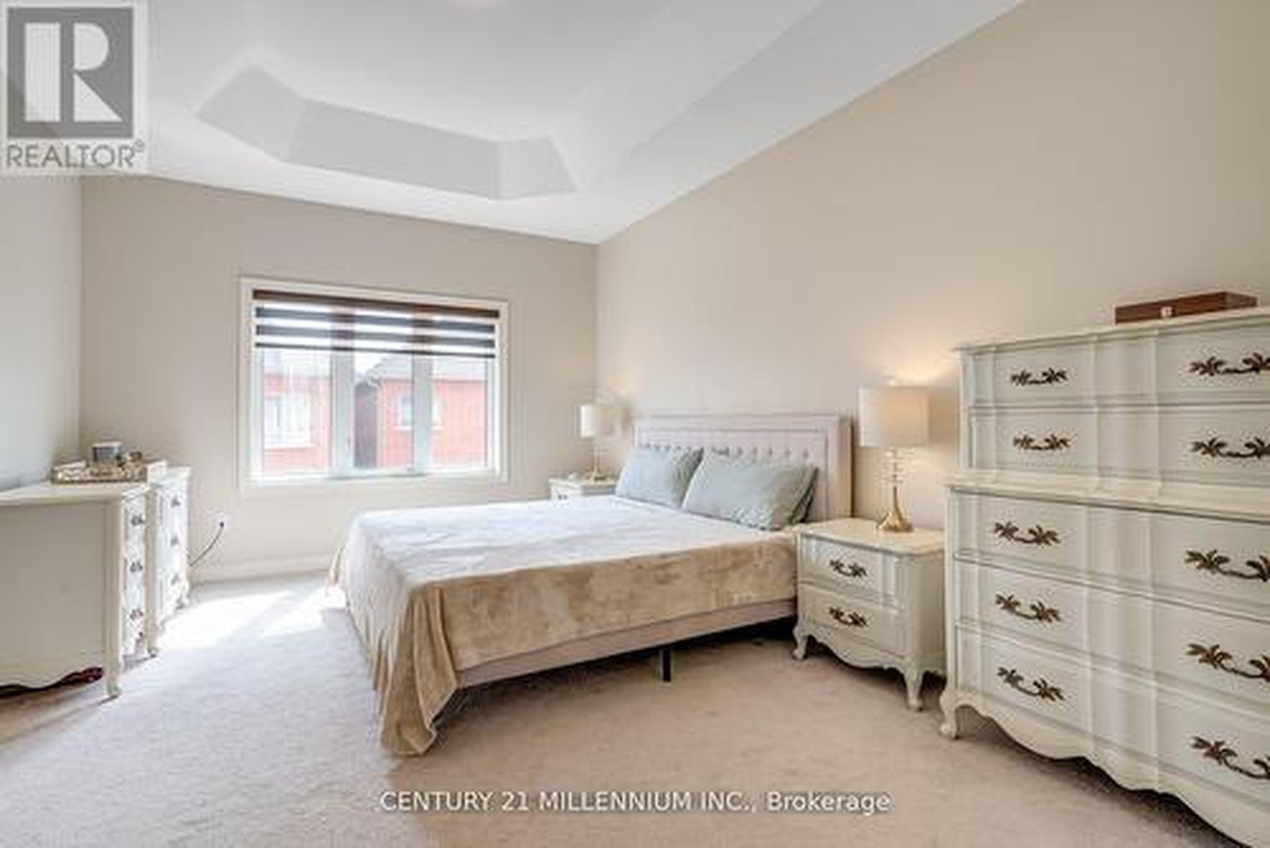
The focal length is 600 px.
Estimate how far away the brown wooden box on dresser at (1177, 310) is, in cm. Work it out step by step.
Edges: (1114, 315), (1256, 297)
Actual size: about 39.6 cm
Apparent size = sqrt((1256 - 1114)^2 + (315 - 297)^2) = 143 px
Distance = focal length * actual size / apparent size = 600 * 39.6 / 143 = 166.2 cm
